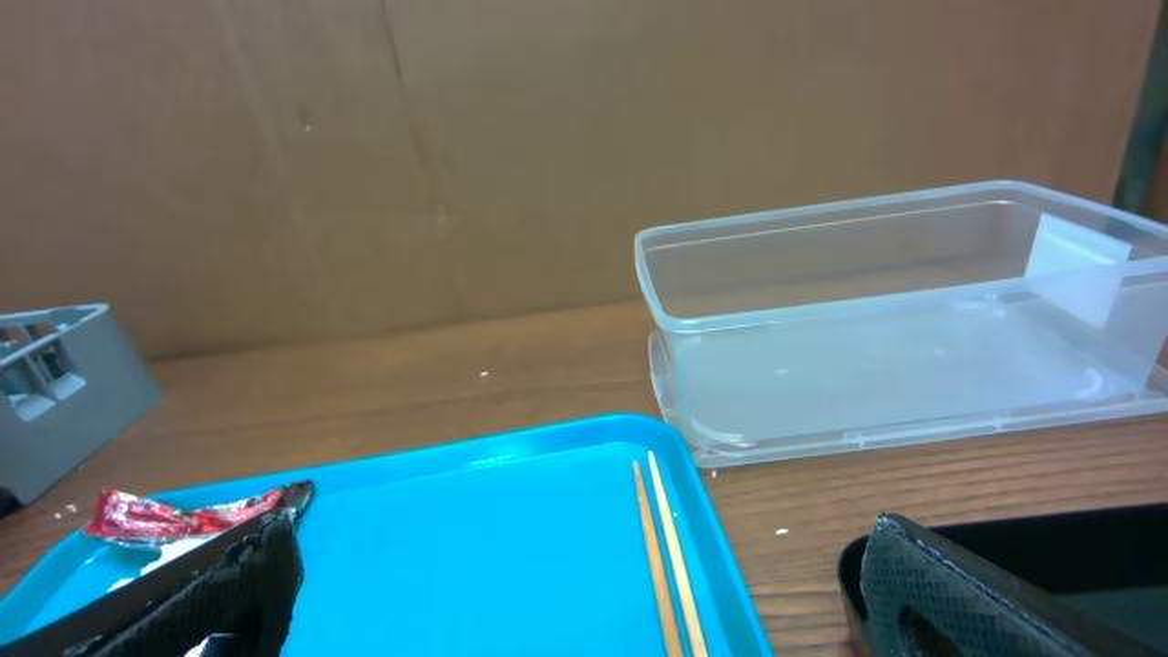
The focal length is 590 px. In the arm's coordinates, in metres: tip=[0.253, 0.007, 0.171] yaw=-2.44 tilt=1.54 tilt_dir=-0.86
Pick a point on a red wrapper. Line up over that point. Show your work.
Red wrapper: at (166, 515)
Going straight down, the gripper lands: below the picture
Offset right in the picture: about -0.288 m
Offset up in the picture: about 0.207 m
Picture right, in the arm's axes = (cos(yaw), sin(yaw)) = (cos(-2.44), sin(-2.44)) = (-0.764, -0.645)
Picture up, in the arm's axes = (-sin(yaw), cos(yaw)) = (0.645, -0.764)
Move = offset right * picture right + offset up * picture up = -0.288 * (-0.764, -0.645) + 0.207 * (0.645, -0.764) = (0.354, 0.028) m
Goal = tip + move = (0.253, 0.007) + (0.354, 0.028) = (0.607, 0.035) m
Length of the move = sqrt(0.354^2 + 0.028^2) = 0.355 m
Lined up already (within 0.02 m)? 0.355 >= 0.02, so no
